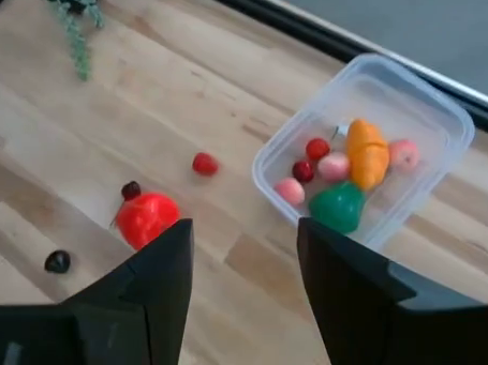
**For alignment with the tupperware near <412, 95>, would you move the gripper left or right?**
Right.

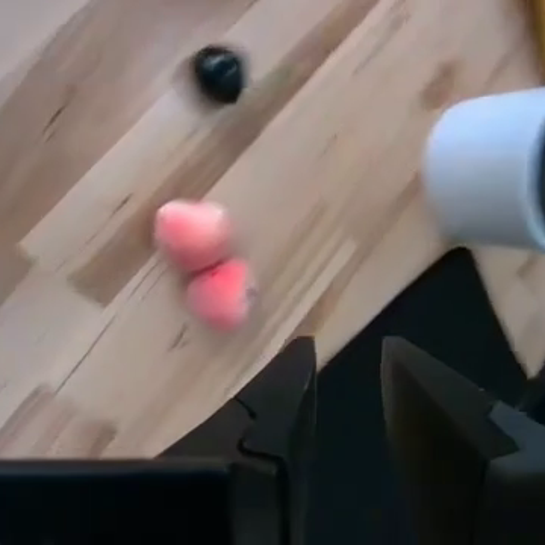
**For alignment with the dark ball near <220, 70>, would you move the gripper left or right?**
Left.

